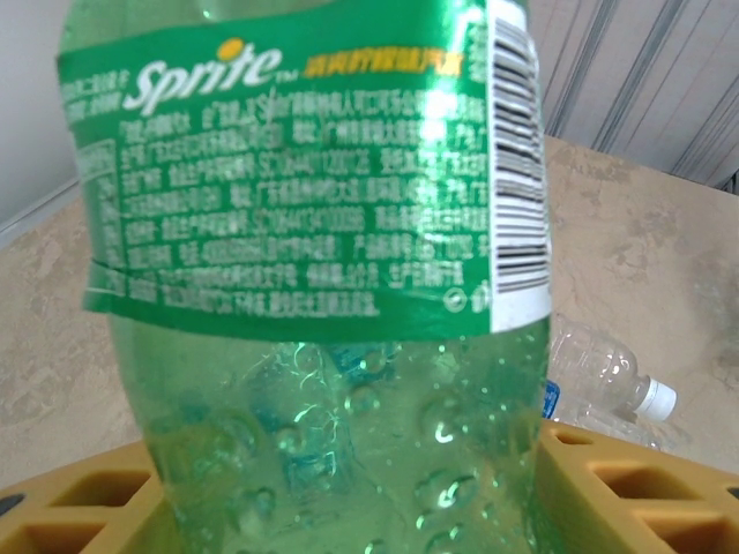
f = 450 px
Checking: how far is the ribbed wall panel at [647, 82] from my camera right now? Use meters. A rough figure will do. Format: JSON -> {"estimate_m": 0.60}
Now find how far the green Sprite bottle at [312, 289] is from the ribbed wall panel at [647, 82]. Use meters. A rough figure will do. Format: JSON -> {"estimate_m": 0.72}
Estimate how far from the lens the green Sprite bottle at [312, 289] is. Use meters. A rough figure will do. Format: JSON -> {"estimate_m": 0.05}
Note to self: check how much farther point [586, 16] is from the camera than point [240, 238]. Use meters. A rough figure will do. Format: JSON -> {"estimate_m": 0.54}
For point [494, 521] and point [65, 270], which is farther from the camera? Format: JSON -> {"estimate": "point [65, 270]"}
